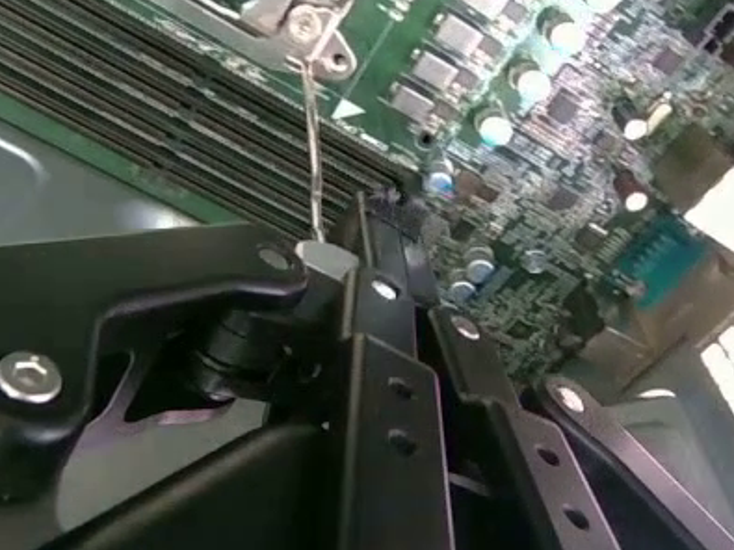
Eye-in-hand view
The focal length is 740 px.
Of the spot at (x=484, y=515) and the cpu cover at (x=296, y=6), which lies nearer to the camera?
The spot at (x=484, y=515), by the look of it.
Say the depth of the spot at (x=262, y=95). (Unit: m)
The camera is 0.199 m from the spot at (x=262, y=95).
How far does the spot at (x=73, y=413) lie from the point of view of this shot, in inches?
About 2.8 in from the camera.
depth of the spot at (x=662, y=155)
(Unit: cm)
The spot at (x=662, y=155) sits about 20.8 cm away.
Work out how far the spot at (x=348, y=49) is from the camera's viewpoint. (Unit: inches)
About 7.6 in.
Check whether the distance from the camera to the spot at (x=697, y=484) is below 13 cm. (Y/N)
N
